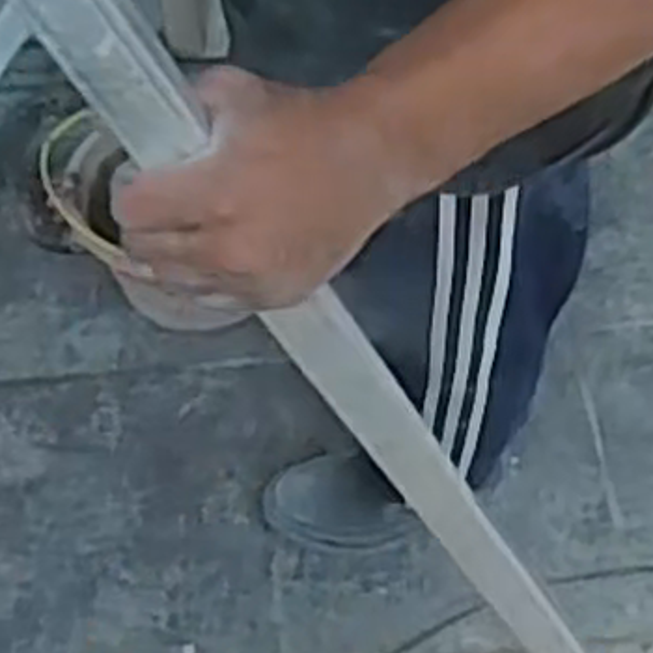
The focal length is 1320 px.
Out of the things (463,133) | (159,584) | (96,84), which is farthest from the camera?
(159,584)

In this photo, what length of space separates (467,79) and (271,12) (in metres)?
0.29

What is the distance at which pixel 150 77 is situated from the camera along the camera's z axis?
0.50 m

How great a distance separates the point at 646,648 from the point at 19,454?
2.477 ft

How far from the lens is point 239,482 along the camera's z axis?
1560 millimetres

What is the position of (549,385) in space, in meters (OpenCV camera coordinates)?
(0.278, 0.073, 1.635)

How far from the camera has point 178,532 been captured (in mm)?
1532

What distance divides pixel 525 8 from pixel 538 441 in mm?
1115

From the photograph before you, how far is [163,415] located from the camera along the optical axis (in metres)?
1.62

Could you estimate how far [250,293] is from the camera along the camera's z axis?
55.5 centimetres

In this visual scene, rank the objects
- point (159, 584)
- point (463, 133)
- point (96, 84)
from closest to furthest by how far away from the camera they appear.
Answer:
1. point (96, 84)
2. point (463, 133)
3. point (159, 584)

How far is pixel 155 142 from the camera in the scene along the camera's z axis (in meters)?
0.52

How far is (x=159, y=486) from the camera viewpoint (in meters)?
1.57

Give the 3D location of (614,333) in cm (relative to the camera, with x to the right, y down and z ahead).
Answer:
(36.7, 0.8, 166.5)

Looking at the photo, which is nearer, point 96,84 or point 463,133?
point 96,84

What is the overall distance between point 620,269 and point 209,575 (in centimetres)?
68.2

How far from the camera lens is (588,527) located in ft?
5.09

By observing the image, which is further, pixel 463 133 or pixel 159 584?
pixel 159 584

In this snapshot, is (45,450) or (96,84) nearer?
(96,84)

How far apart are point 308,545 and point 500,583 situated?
2.139ft

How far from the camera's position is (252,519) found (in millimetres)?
1534

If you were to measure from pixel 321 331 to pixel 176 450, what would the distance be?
976 millimetres

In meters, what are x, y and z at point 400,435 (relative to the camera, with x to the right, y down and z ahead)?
(0.041, 0.060, 0.736)
